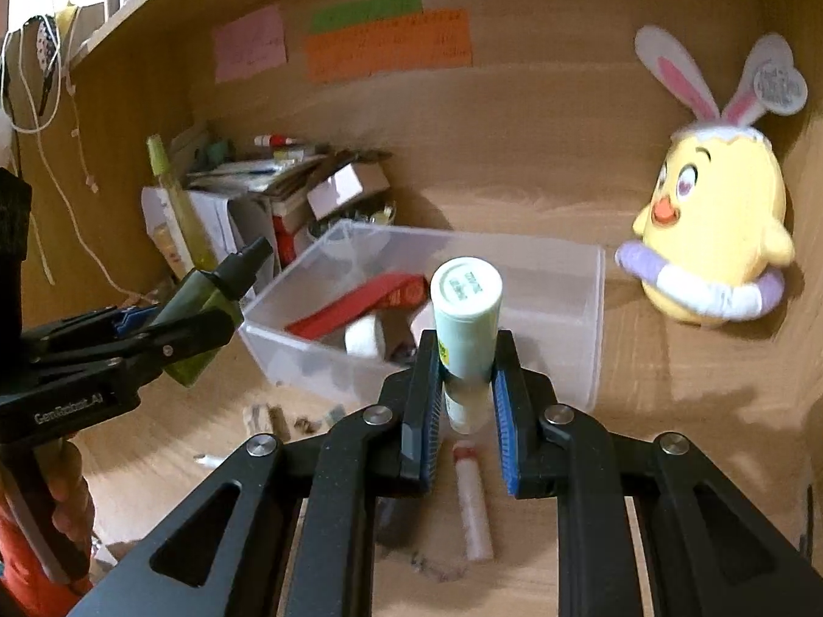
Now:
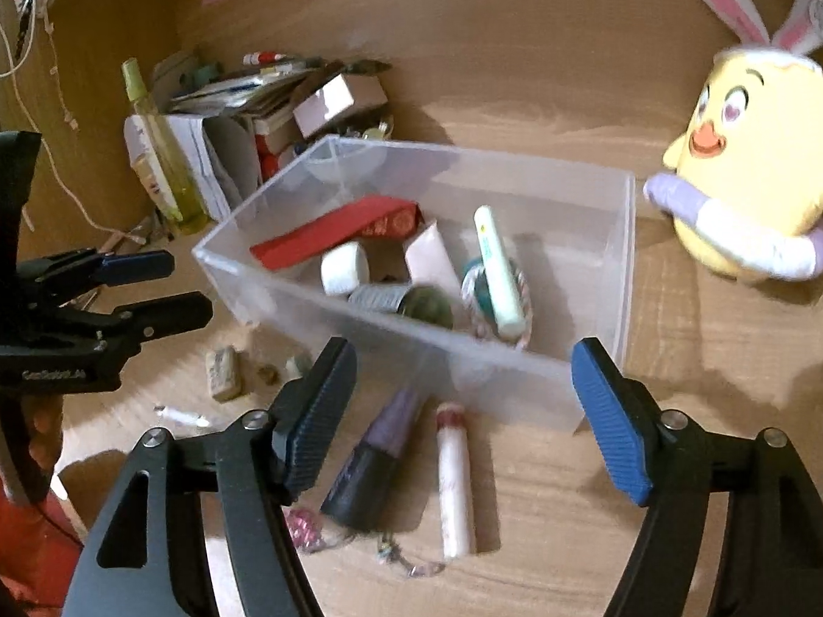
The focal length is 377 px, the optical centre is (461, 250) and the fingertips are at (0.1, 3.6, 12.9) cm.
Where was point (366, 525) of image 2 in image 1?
[400, 543]
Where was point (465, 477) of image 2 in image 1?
[480, 498]
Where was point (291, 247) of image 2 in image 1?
[318, 319]
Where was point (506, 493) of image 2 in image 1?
[514, 509]
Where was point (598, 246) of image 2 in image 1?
[577, 308]
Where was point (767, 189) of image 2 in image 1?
[715, 248]
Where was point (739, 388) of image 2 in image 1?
[705, 413]
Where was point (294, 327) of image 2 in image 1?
[323, 386]
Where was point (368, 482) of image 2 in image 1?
[401, 507]
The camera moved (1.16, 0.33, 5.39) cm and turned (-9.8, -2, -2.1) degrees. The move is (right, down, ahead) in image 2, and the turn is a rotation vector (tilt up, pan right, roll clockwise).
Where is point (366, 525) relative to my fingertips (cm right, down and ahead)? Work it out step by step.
Match in image 1: (400, 543)
Lens distortion: too large to triangulate
Depth ≈ 13.7 cm
Right of the camera ≈ -4.5 cm
Down from the camera ≈ 12.9 cm
Offset = (right, down, depth) − fingertips = (-4.5, 12.9, 13.7) − (0.1, 3.6, 12.9) = (-4.6, 9.3, 0.8) cm
Between the fingers? no
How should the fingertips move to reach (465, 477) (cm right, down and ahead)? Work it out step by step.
Match in image 1: (480, 498)
Lens distortion: too large to triangulate
Depth ≈ 16.0 cm
Right of the camera ≈ 0.2 cm
Down from the camera ≈ 11.1 cm
Offset = (right, down, depth) − fingertips = (0.2, 11.1, 16.0) − (0.1, 3.6, 12.9) = (0.1, 7.5, 3.1) cm
Between the fingers? no
